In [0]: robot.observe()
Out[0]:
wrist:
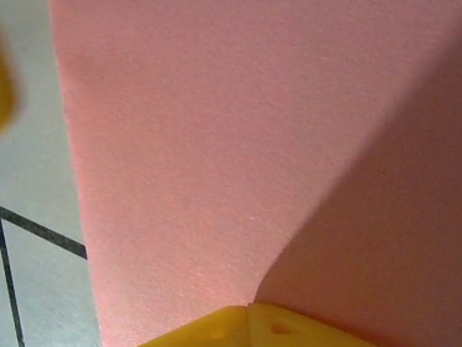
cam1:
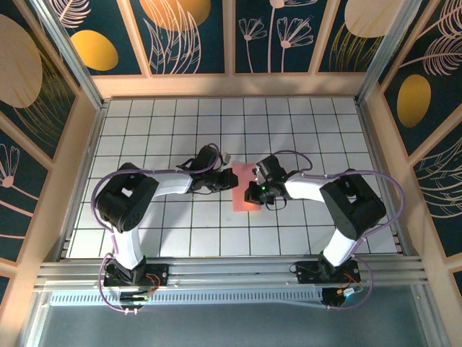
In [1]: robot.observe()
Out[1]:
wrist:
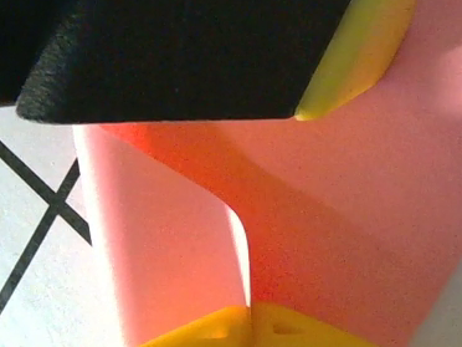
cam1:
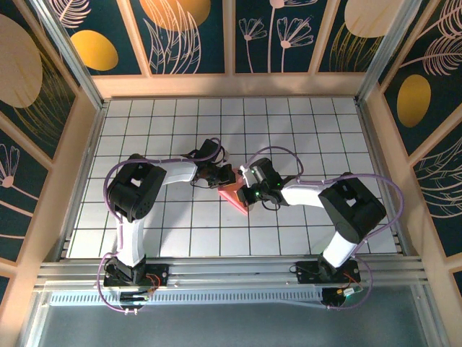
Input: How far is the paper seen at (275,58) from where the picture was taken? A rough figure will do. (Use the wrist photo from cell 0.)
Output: approx. 0.07 m
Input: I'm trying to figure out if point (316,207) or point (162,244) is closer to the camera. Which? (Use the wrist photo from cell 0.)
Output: point (316,207)
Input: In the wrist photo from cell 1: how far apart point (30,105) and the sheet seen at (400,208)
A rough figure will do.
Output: approx. 0.07 m
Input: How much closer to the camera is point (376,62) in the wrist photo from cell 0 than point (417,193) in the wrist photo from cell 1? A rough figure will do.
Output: 0.03 m
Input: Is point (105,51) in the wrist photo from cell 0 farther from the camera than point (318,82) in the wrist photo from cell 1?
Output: yep
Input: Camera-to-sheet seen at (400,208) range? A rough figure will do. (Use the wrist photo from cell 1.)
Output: approx. 0.10 m
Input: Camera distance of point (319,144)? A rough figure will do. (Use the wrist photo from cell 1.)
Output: approx. 0.10 m
